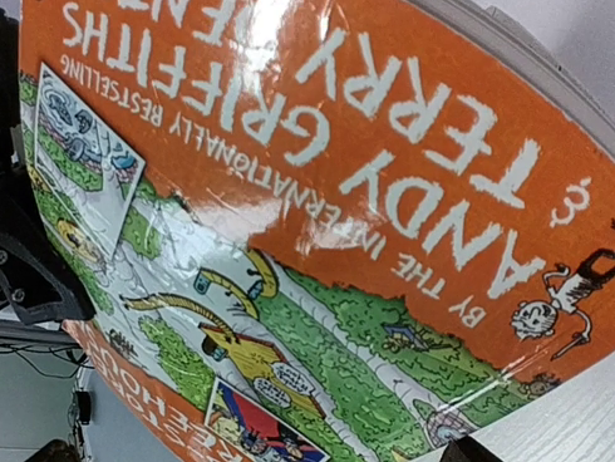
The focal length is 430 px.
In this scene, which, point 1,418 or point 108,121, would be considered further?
point 1,418

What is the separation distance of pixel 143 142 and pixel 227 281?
0.115 feet

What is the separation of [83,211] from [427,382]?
96 millimetres

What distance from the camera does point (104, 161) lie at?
9.3 centimetres

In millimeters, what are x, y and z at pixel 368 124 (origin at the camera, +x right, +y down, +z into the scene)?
(9, -15, 62)

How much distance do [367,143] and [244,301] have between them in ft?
0.157

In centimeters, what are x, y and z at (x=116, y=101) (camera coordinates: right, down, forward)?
(-4.0, -2.8, 8.2)

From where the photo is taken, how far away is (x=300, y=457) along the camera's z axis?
0.118m

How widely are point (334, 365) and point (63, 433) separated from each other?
2.078 m

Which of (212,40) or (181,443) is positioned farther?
(181,443)

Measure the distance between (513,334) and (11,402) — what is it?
2.001 metres

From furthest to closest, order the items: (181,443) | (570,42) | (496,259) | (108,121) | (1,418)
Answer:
(1,418) > (570,42) > (181,443) > (108,121) > (496,259)

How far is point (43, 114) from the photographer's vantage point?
0.095 m

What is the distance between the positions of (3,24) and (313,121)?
0.511 ft

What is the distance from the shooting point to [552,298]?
0.062 meters

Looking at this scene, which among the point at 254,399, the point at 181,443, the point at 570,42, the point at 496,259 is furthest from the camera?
the point at 570,42

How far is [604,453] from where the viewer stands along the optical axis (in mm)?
182

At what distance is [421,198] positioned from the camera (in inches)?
2.52

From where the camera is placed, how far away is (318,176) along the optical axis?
7.0 cm

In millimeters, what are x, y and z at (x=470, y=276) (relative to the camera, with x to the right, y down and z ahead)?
(27, 7, 68)

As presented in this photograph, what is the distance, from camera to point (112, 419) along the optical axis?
70.1 centimetres

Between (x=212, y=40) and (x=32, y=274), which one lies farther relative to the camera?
(x=32, y=274)

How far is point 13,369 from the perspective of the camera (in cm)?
145.8
